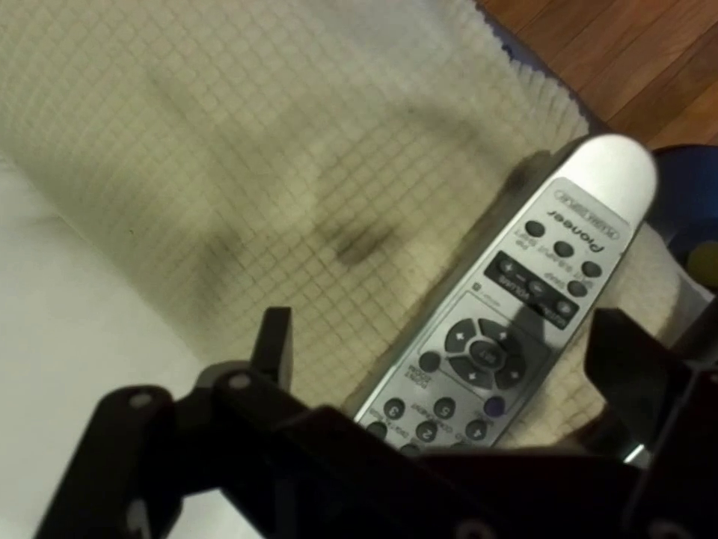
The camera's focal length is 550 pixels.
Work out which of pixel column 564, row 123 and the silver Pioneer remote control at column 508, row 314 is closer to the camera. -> the silver Pioneer remote control at column 508, row 314
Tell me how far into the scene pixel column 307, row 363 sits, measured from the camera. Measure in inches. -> 8.7 inches
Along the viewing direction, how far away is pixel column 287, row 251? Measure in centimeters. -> 20.9 centimeters
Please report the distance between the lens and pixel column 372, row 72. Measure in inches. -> 8.1 inches
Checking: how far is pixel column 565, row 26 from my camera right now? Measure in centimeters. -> 83.4 centimeters
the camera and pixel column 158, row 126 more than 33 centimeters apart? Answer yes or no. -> no
